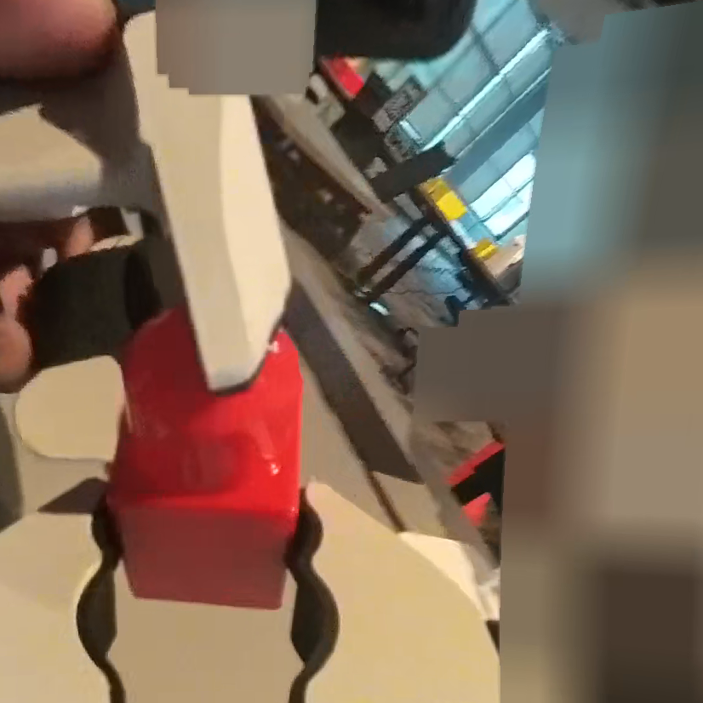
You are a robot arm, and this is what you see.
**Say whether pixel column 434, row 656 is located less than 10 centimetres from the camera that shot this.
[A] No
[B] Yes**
B

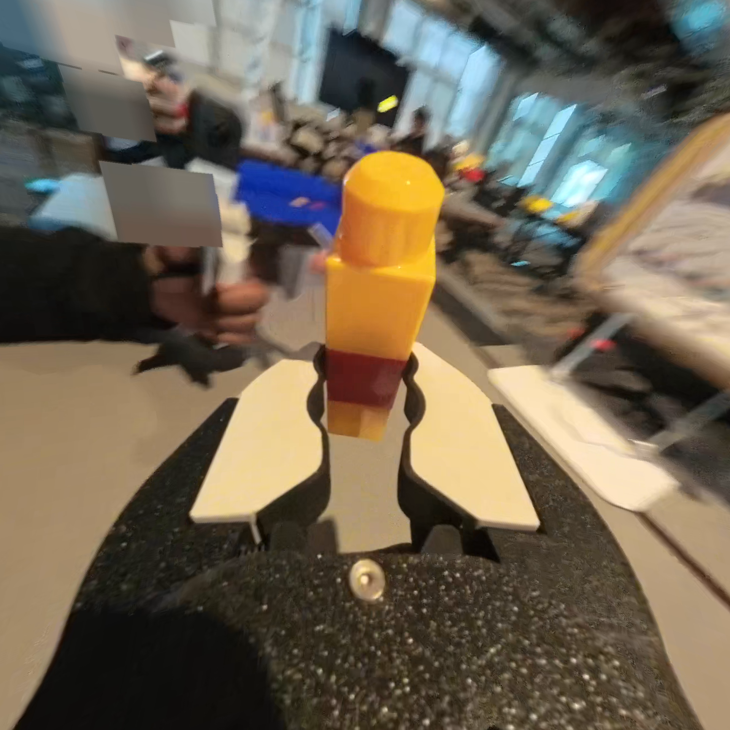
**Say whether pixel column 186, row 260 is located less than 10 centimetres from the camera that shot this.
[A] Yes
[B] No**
B

